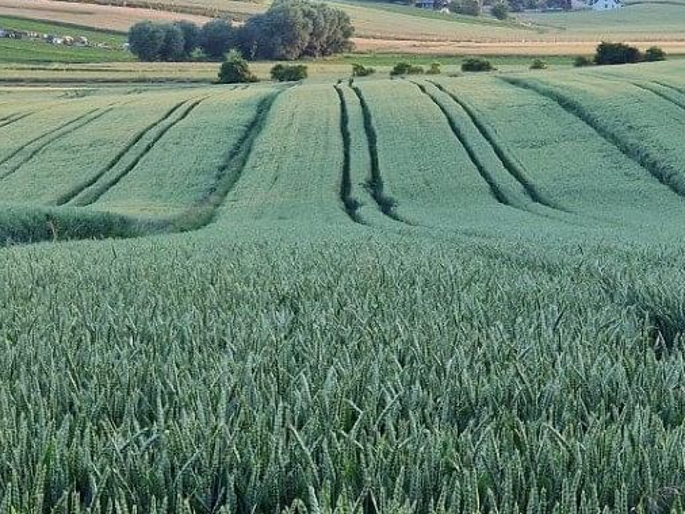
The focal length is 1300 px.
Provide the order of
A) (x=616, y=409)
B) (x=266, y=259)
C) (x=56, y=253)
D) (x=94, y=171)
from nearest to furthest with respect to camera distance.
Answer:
(x=616, y=409), (x=266, y=259), (x=56, y=253), (x=94, y=171)

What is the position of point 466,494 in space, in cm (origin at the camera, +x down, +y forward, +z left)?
(58, 315, -31)

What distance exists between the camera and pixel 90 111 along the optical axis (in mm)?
52344

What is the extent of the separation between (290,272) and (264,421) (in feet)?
16.1

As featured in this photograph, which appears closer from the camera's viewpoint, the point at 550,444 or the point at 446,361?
the point at 550,444

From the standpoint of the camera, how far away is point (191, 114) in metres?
50.6

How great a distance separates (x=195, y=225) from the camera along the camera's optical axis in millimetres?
31074

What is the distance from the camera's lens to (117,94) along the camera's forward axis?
62.4 metres

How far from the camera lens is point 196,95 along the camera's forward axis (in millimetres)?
58274

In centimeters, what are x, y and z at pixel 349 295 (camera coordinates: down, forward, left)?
(22, 733, -4)

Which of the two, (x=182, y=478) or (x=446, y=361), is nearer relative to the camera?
(x=182, y=478)

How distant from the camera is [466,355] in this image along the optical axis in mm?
5067

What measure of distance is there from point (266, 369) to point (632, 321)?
2.32 meters

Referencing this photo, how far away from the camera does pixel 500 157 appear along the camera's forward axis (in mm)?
39986

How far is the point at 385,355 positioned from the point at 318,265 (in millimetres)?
4776

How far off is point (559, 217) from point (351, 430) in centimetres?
2703

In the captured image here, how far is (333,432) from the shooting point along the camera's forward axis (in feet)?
12.4

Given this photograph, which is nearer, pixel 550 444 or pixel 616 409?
pixel 550 444

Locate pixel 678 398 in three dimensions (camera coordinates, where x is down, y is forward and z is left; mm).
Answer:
(483, 4371, -1153)

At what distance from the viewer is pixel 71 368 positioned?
4.99 m

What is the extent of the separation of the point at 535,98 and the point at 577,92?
5.33 ft

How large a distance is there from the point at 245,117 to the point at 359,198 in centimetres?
1600

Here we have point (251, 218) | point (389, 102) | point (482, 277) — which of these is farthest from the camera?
point (389, 102)
